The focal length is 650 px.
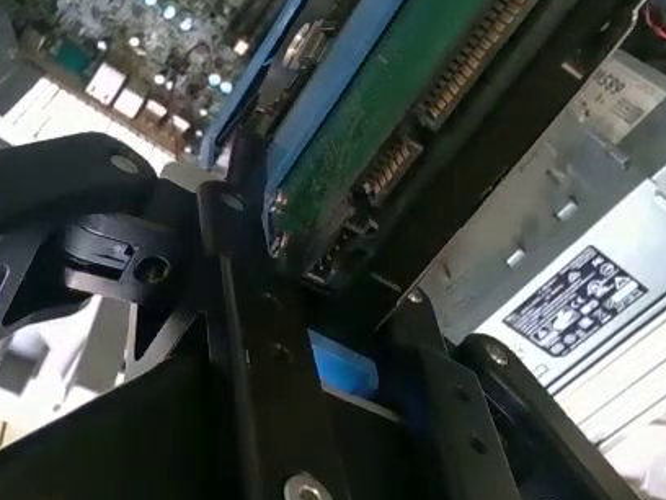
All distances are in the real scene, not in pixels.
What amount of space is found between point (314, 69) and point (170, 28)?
0.982 ft

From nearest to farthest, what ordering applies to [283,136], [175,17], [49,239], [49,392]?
[49,239] < [283,136] < [175,17] < [49,392]

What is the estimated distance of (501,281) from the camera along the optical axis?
15.12 inches

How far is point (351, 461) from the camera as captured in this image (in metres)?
0.087

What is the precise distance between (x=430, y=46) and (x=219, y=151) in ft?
0.317

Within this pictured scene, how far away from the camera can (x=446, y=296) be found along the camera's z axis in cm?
42.0

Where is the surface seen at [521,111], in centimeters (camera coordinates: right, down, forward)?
(2.9, -2.1, 10.2)

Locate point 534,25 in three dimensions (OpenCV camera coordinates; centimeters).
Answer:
(3.0, -3.3, 9.7)

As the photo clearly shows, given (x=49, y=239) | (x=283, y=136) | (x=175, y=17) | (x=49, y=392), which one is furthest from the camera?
(x=49, y=392)

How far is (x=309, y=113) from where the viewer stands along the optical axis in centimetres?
13.5

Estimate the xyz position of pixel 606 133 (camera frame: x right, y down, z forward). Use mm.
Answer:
(153, -66, 374)

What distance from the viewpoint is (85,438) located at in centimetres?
6.9

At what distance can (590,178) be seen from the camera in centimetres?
36.5

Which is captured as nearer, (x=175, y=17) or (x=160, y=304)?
(x=160, y=304)

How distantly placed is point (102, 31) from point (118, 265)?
13.97 inches

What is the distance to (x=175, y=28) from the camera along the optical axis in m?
0.411

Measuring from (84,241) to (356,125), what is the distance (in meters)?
0.052

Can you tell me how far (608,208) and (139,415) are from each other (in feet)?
1.043

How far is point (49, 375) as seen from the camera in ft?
1.917

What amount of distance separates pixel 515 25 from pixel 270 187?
58 mm

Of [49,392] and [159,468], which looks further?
[49,392]

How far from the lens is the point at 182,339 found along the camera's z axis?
0.098 m

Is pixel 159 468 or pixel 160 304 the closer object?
pixel 159 468
